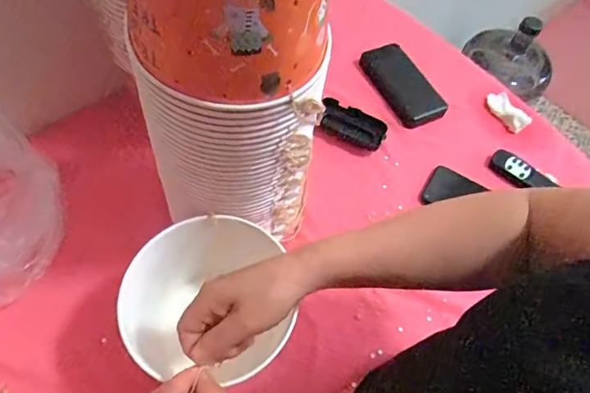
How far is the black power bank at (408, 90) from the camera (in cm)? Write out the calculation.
Endpoints: (374, 48), (430, 122)
True size ≈ 14.9 cm
Size in the image = √((430 - 374)² + (122 - 48)²) = 93 px
Focal length ≈ 460 px
Distance from the camera = focal length · true size / size in the image = 460 · 14.9 / 93 = 73.7 cm
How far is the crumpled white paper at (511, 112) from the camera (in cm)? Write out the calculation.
Endpoints: (489, 93), (524, 128)
True size ≈ 8.0 cm
Size in the image = √((524 - 489)² + (128 - 93)²) = 49 px
Distance from the camera = focal length · true size / size in the image = 460 · 8.0 / 49 = 75.1 cm
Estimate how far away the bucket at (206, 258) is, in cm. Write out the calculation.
Endpoints: (116, 309), (298, 310)
True size ≈ 19.4 cm
Size in the image = √((298 - 116)² + (310 - 309)²) = 182 px
Distance from the camera = focal length · true size / size in the image = 460 · 19.4 / 182 = 49.0 cm
